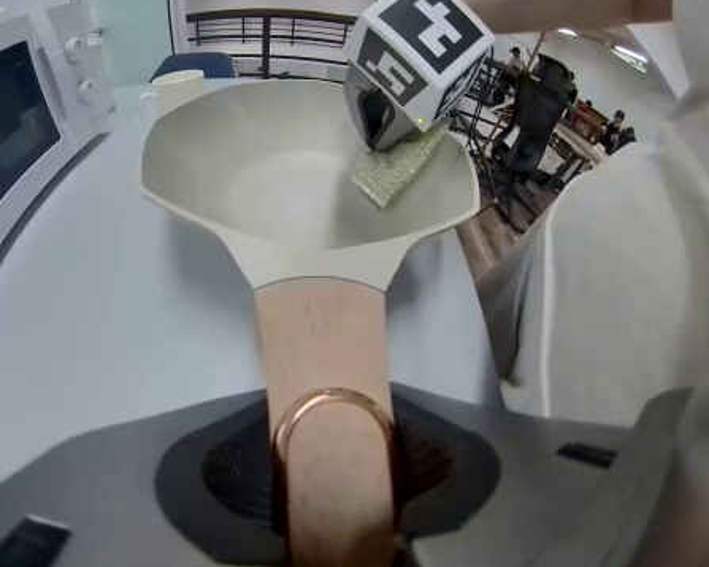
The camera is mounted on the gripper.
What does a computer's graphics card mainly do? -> It renders images for the display.
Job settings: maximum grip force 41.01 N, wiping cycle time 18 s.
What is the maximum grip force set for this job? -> 41.01 N
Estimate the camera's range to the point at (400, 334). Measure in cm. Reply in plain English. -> About 20.5 cm.
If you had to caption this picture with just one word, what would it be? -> Scrubbing
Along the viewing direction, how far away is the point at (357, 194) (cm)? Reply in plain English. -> I'd say 25.7 cm.
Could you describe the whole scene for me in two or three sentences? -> A light-coloured pan with a wooden handle is held over a white table, and a device with a marker cube holds a shiny pad inside it. A white microwave stands on the left with a pale mug nearby. In the background on the right are a dark office chair, desks and an open indoor space.
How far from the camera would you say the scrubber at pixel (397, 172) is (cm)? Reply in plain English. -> 25.0 cm from the camera.
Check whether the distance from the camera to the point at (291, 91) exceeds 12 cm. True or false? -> true
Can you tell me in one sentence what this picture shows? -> A gripper holds a pale pan by its wooden handle while another tool covered in black-and-white markers presses a sparkly sponge-like pad against the inside of the pan.
